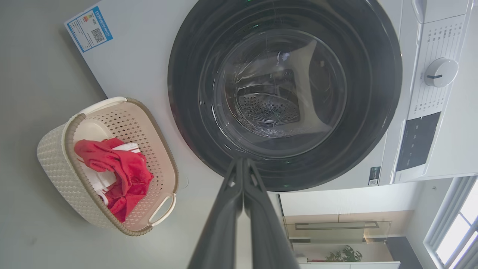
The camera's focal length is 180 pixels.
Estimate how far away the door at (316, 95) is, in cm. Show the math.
True span ≈ 44.6 cm
Edges: (168, 95), (399, 95)
Apparent span = 399 − 168 = 231 px
Depth = focal length × true span / apparent span = 180 × 44.6 / 231 = 34.8 cm
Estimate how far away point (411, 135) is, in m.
0.37
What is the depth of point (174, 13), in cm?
33.6
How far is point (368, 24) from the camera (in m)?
0.29
